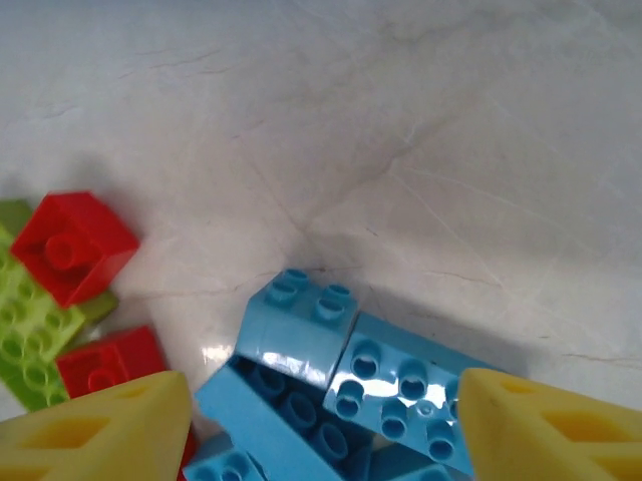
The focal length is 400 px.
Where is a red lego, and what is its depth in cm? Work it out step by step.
Position in the image: (74, 245)
Edges: (38, 207), (109, 282)
Apparent size = √((109 − 38)² + (282 − 207)²) = 103 px
Actual size ≈ 3.8 cm
Distance = focal length × actual size ÷ apparent size = 400 × 3.8 ÷ 103 = 14.8 cm
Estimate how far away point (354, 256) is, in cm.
14.3
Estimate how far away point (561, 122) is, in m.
0.121
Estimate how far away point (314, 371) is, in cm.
12.0
